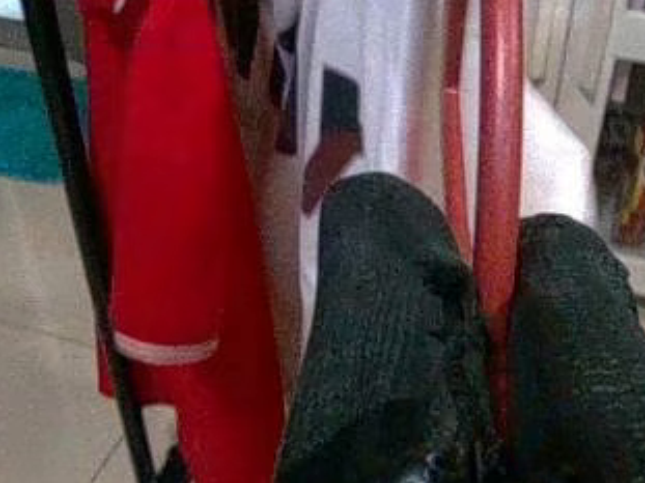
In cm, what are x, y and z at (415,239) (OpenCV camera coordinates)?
(0.9, 0.0, 7.7)

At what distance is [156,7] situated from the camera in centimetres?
39.9

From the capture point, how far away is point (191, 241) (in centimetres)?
45.2

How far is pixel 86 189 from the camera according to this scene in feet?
2.29

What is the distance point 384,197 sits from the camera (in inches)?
3.34

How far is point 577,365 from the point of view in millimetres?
67

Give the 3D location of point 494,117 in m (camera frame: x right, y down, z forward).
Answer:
(0.018, -0.013, 0.086)

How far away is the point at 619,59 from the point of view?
0.98 metres

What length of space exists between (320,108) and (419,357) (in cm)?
33.0

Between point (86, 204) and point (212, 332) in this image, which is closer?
point (212, 332)

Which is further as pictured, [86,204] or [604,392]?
[86,204]

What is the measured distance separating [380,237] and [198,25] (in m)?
0.35

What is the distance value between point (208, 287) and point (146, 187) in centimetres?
6.9

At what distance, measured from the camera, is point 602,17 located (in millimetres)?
944

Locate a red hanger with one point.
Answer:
(500, 75)

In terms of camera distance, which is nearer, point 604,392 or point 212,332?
point 604,392

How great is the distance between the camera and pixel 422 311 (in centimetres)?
6.9

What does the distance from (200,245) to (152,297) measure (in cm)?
3.7
